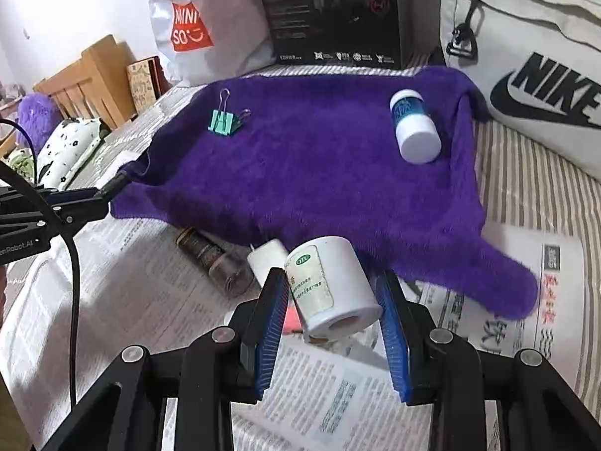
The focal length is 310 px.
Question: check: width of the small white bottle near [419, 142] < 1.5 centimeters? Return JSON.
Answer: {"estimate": false}

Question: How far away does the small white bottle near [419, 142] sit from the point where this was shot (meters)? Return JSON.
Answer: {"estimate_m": 0.242}

